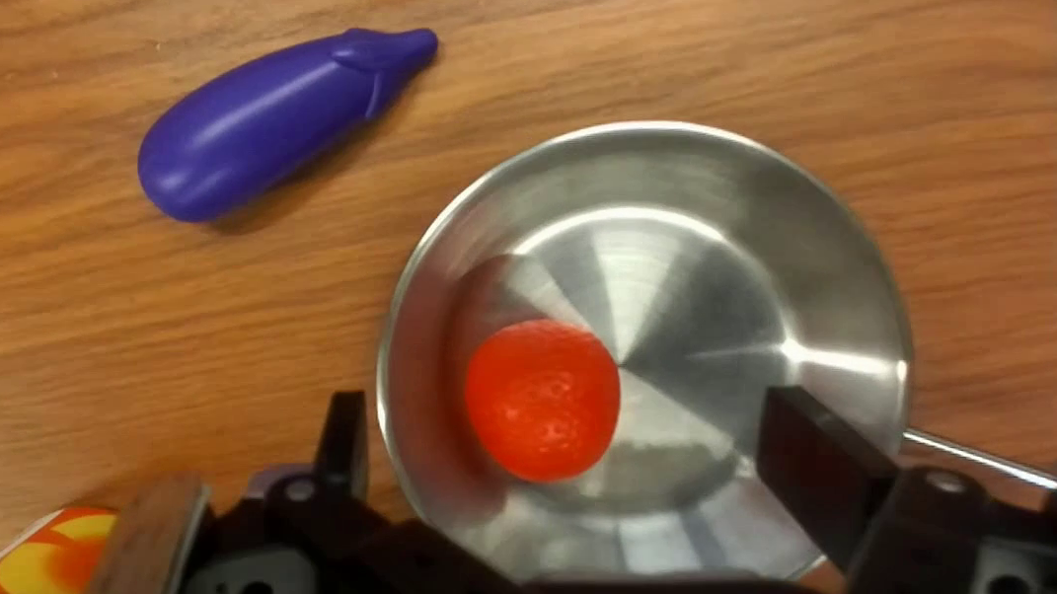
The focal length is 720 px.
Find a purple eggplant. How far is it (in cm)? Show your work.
Position in the image: (260, 129)
Endpoints: (144, 191), (425, 28)
Apparent span = sqrt((425 - 144)**2 + (191 - 28)**2) = 325 px
Actual span ~ 9.0 cm
Depth = focal length * actual span / apparent span = 720 * 9.0 / 325 = 19.9 cm
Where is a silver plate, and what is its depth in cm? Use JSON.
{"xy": [685, 297], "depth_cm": 21.7}
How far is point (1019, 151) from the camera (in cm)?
20.5
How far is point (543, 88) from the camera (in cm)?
21.1
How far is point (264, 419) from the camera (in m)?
0.24
